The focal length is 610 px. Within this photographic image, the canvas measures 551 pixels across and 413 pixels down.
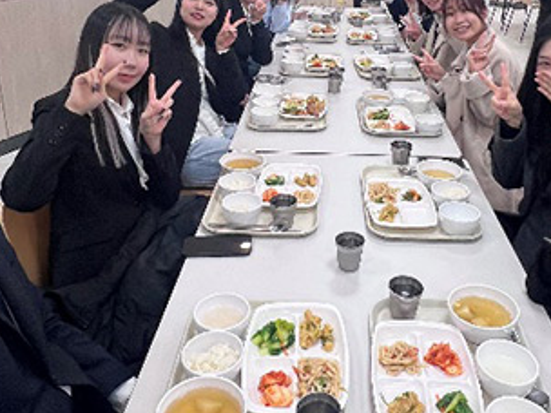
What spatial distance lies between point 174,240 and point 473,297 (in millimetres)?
1052

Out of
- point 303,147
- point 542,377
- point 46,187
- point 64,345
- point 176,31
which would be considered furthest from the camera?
point 176,31

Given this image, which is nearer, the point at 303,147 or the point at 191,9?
the point at 303,147

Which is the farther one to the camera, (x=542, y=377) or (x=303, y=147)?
(x=303, y=147)

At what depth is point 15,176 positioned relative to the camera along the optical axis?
181cm

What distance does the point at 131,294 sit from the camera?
6.33 ft

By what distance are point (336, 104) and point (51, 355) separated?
1.97 m

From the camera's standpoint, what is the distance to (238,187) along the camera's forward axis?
1.99 metres

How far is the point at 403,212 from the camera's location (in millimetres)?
1835

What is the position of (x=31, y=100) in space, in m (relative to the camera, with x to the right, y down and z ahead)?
(-1.78, -0.78, 4.73)

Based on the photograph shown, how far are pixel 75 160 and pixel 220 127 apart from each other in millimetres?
1299

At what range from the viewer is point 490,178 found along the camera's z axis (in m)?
2.53

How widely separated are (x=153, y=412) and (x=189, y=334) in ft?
0.75

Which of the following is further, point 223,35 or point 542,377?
point 223,35

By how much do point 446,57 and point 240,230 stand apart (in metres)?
2.29

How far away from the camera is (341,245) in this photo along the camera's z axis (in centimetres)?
152

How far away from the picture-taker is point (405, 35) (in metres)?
4.83

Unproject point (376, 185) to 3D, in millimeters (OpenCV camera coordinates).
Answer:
(333, -67, 1987)

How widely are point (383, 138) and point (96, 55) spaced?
3.73 ft

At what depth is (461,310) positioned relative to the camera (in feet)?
4.44

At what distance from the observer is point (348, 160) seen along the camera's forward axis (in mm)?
2277

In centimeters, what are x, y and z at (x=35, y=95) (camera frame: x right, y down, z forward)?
(-176, -82, 474)

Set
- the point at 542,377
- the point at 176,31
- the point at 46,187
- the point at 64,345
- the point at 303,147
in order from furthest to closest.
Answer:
the point at 176,31, the point at 303,147, the point at 46,187, the point at 64,345, the point at 542,377
